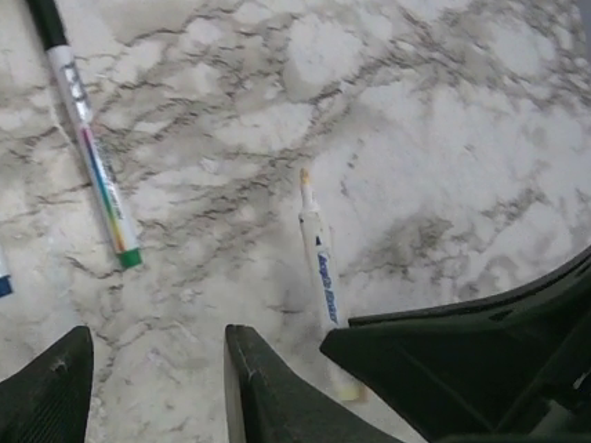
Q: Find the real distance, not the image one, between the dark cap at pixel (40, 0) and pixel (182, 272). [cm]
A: Around 14 cm, point to point.
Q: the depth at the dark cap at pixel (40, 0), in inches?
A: Depth: 10 in.
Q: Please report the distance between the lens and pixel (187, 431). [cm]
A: That's 27 cm.
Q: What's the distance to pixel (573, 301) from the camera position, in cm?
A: Roughly 23 cm.
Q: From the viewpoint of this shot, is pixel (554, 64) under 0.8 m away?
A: Yes.
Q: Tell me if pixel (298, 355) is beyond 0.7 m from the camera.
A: No.
